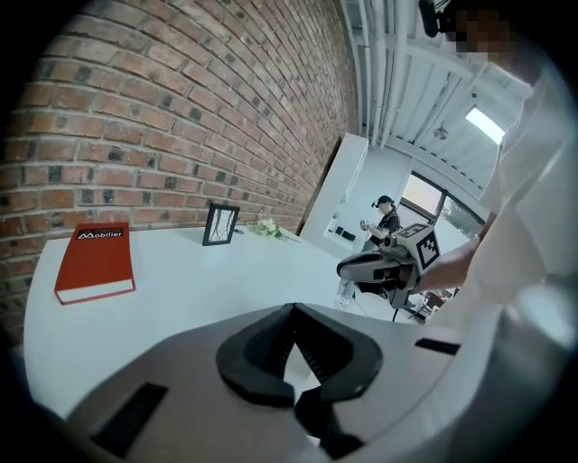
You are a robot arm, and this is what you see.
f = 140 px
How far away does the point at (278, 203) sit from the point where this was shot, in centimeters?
100.3 cm
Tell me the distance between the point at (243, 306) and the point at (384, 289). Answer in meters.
0.307 m
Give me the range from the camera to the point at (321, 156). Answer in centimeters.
122.0 cm
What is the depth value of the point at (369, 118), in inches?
57.8 in
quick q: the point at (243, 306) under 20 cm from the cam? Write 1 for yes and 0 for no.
0
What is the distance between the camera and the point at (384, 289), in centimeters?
22.6 cm
